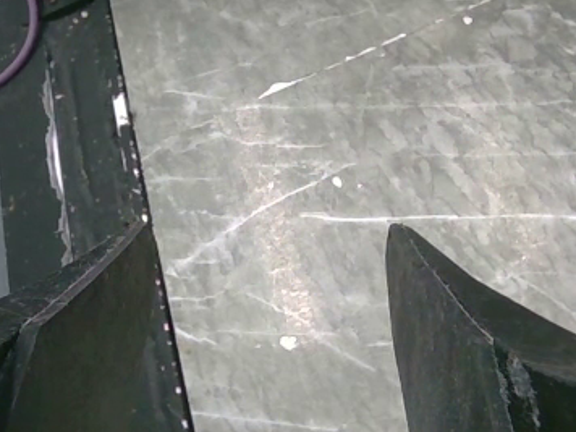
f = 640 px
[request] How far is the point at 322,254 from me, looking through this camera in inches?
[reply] 16.0
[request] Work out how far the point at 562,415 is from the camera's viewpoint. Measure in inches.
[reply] 2.1
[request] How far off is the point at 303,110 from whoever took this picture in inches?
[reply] 17.4
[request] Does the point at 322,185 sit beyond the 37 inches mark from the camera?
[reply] no
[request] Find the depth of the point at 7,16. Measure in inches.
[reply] 21.9
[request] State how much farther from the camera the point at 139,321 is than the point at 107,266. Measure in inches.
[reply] 0.9
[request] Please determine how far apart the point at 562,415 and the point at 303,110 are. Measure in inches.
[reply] 15.7
